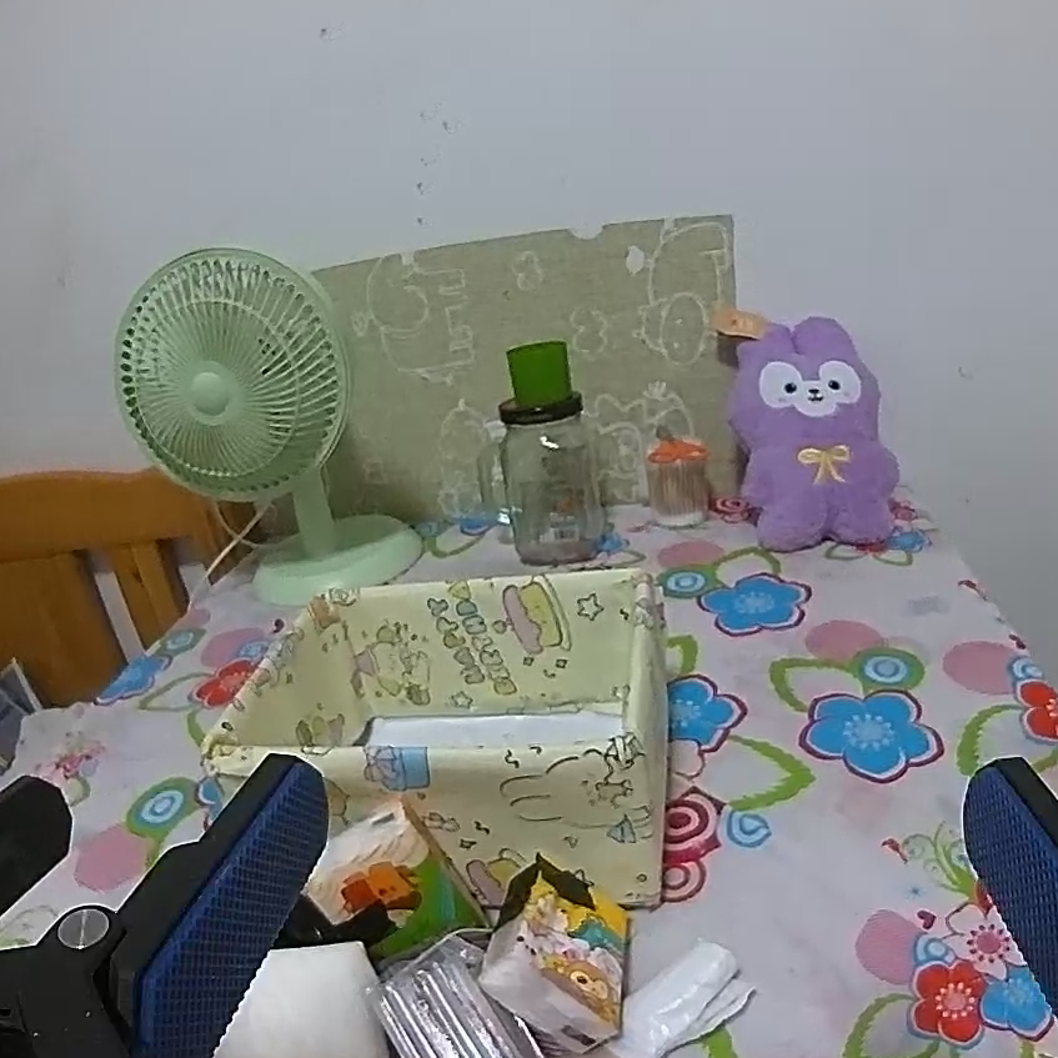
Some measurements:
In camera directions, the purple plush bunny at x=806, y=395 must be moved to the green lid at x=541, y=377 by 22.7 cm to the left, 0.8 cm up and 2.9 cm back.
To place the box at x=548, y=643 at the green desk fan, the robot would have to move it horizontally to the left in the image.
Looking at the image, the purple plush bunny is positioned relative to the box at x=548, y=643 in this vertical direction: up.
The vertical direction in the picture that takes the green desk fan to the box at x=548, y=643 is down.
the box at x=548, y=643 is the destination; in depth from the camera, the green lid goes closer
